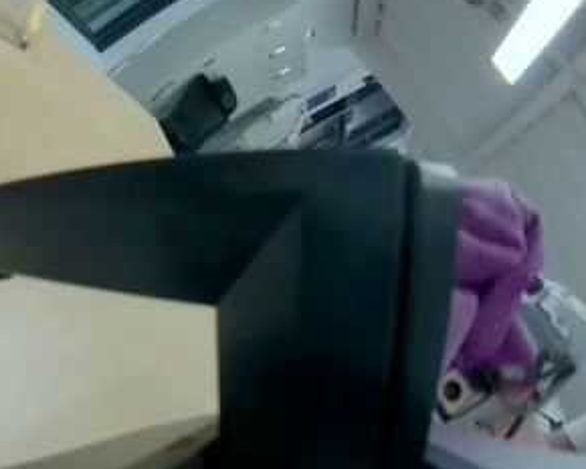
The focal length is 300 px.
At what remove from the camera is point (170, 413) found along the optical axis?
283 millimetres

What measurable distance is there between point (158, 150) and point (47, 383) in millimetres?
778

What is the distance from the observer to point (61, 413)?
0.170 meters

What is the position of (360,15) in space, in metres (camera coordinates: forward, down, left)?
(2.676, -2.165, -0.657)

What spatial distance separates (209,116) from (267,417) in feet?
7.674

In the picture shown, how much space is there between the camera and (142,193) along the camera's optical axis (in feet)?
0.218

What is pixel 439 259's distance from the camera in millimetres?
64

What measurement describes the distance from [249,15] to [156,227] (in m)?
2.300

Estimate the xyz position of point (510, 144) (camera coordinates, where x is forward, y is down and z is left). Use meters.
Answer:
(2.081, -0.737, -1.681)

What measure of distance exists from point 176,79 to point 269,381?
2200 millimetres

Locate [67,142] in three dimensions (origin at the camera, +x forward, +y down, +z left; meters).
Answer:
(0.389, -0.145, 0.332)

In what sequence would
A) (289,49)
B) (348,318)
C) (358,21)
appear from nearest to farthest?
(348,318) → (289,49) → (358,21)

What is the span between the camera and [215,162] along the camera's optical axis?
0.219 feet

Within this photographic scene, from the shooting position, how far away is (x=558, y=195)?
182.1 centimetres

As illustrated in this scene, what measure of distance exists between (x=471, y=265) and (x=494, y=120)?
8.738ft

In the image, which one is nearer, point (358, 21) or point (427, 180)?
point (427, 180)

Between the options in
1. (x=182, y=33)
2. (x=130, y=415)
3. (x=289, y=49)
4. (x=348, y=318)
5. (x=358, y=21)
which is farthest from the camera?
(x=358, y=21)

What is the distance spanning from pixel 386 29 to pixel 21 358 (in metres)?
3.487

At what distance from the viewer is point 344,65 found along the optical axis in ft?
11.318

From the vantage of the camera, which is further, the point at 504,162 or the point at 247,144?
the point at 247,144

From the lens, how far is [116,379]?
0.804ft

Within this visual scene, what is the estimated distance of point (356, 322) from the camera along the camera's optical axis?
6.1cm

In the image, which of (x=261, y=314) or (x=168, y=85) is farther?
(x=168, y=85)
